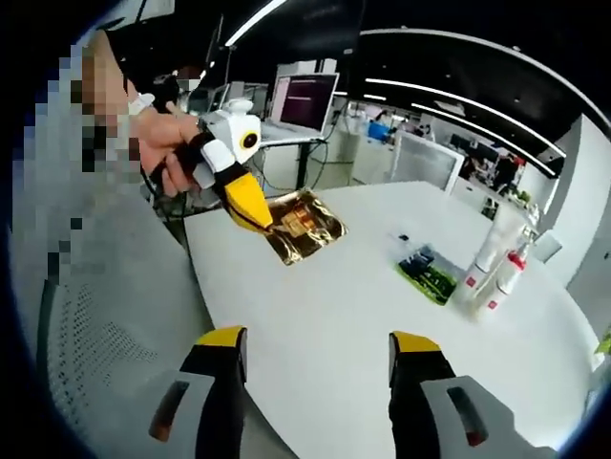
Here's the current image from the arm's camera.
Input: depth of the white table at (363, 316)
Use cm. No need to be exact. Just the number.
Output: 25
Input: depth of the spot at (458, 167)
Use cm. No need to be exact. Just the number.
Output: 90
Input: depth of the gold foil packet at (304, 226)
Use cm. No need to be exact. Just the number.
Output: 17
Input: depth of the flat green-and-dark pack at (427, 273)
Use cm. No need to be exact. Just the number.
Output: 33
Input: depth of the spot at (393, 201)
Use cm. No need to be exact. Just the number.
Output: 61
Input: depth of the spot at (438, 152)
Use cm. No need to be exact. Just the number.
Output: 93
